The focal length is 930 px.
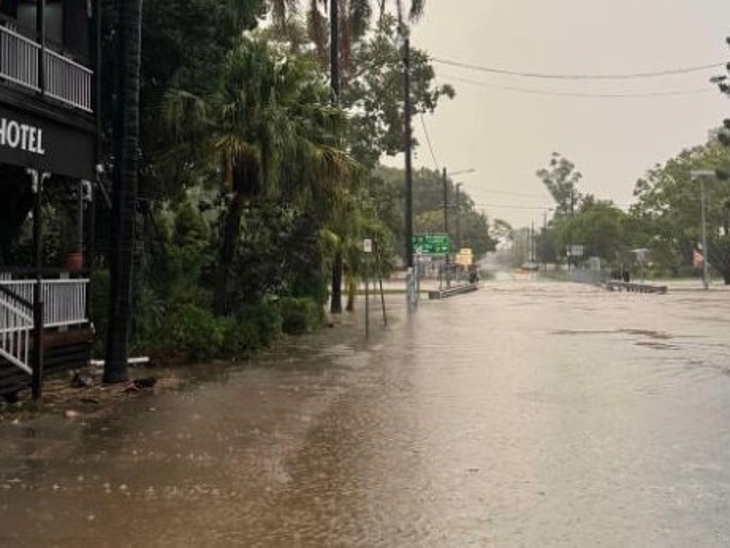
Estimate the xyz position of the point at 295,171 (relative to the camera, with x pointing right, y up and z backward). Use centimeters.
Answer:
(-136, 199, -1826)

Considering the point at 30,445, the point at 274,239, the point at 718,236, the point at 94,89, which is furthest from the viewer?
the point at 718,236

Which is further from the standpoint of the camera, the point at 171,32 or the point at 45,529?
the point at 171,32

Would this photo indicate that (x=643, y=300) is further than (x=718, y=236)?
No

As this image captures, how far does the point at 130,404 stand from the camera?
10.8 metres

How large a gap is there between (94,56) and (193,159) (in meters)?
2.68

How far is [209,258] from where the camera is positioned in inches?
710

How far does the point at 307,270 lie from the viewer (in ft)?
67.7

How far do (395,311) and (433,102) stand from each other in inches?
479

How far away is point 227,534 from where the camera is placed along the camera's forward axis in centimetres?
573

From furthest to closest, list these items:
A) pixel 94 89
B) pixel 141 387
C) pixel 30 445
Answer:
pixel 94 89
pixel 141 387
pixel 30 445

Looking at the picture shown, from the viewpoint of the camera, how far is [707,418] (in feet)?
32.8

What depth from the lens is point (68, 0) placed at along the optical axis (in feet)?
51.8

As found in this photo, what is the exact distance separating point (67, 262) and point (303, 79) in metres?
6.75

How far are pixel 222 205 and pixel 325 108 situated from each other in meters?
3.00

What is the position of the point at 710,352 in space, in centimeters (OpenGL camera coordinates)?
(640, -145, -1730)

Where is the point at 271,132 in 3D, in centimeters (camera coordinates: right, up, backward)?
(-171, 260, -1717)

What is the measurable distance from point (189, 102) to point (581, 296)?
107 feet

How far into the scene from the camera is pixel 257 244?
1971 centimetres

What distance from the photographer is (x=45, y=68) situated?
1310 cm

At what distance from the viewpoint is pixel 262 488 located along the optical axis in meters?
6.90

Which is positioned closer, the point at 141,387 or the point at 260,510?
the point at 260,510

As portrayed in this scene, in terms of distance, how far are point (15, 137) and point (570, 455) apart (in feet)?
26.7
